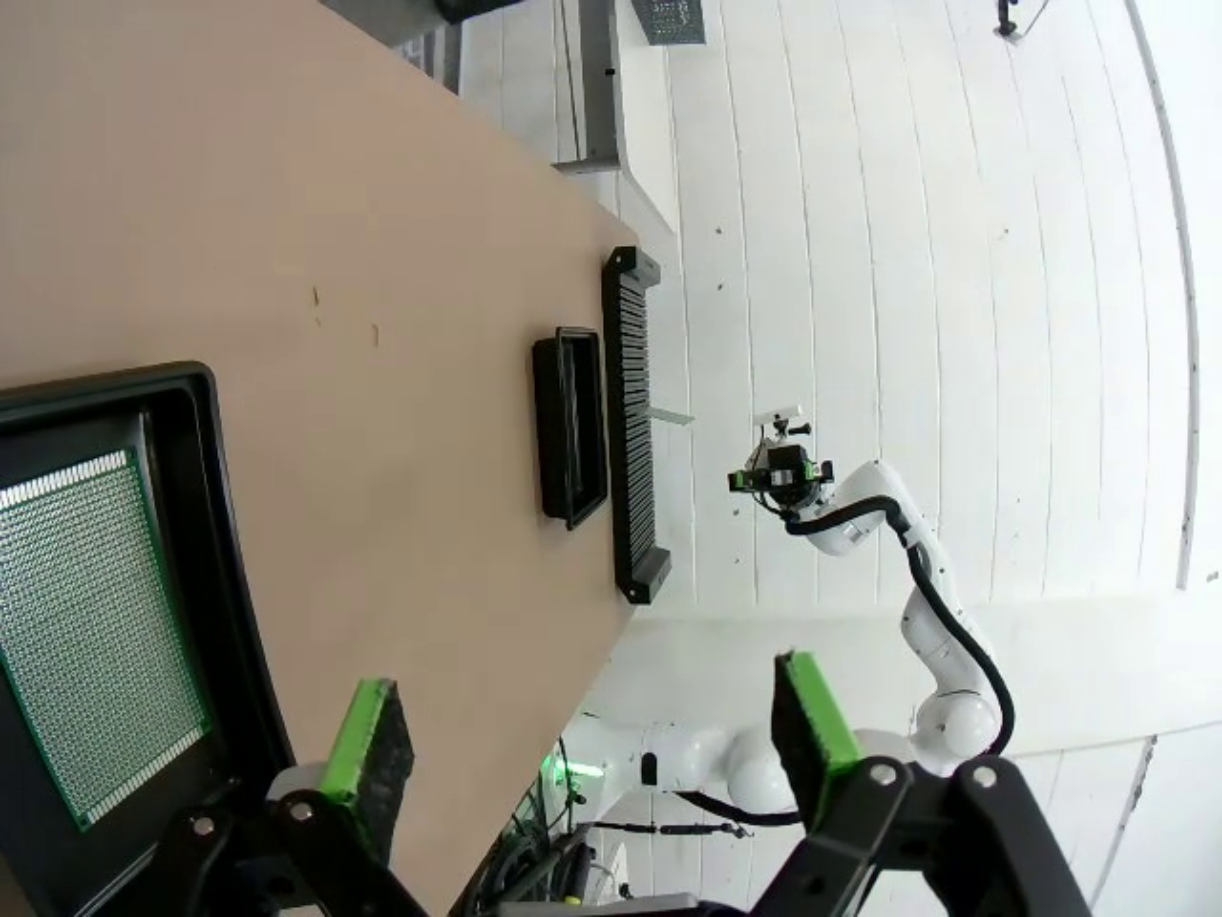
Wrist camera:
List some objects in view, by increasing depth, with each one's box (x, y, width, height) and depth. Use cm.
1. green perforated circuit board: [0, 451, 210, 380], 18.4 cm
2. black plastic tray: [0, 363, 294, 554], 21.2 cm
3. black plastic tray: [533, 327, 76, 202], 64.4 cm
4. black slotted rack: [603, 246, 67, 358], 96.4 cm

